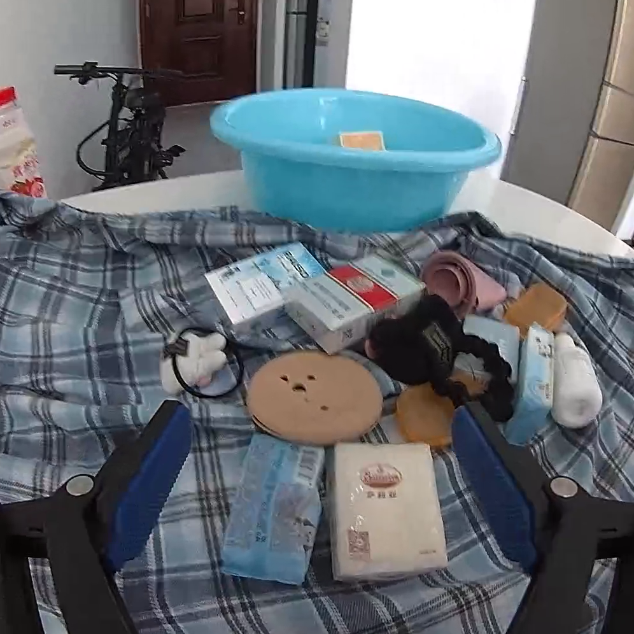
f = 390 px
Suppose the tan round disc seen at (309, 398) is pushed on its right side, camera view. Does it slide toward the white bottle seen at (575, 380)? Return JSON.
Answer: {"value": "no"}
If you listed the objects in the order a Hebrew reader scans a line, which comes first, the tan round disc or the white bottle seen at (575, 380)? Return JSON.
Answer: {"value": "the white bottle"}
